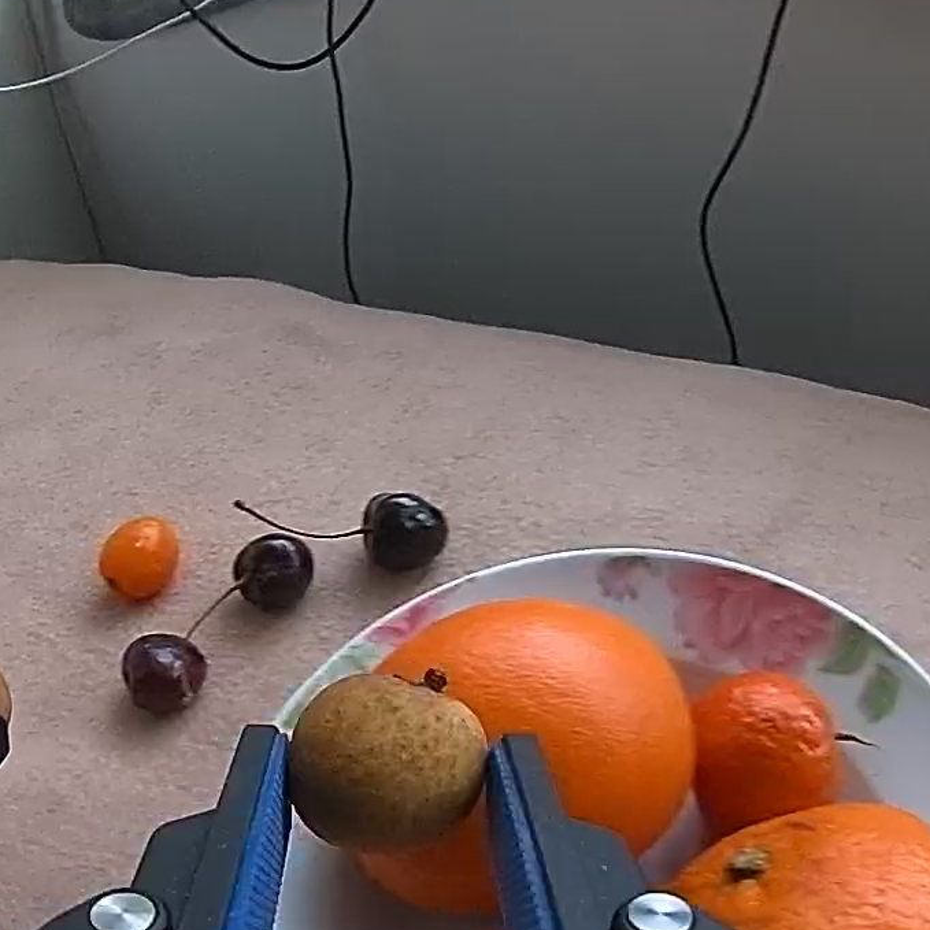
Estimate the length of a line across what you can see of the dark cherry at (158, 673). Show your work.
Real size ≈ 2.4 cm
Opposite edges: (122, 673), (206, 673)
Size in pixels = 206 - 122 = 84 px
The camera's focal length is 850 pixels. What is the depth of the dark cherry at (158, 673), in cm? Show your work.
Depth = focal length · real size / size in pixels = 850 · 2.4 / 84 = 24.3 cm
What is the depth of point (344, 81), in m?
0.45
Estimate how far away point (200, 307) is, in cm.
39.8
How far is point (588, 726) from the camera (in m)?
0.15
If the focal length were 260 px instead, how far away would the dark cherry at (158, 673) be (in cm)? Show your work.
Depth = focal length · real size / size in pixels = 260 · 2.4 / 84 = 7.4 cm
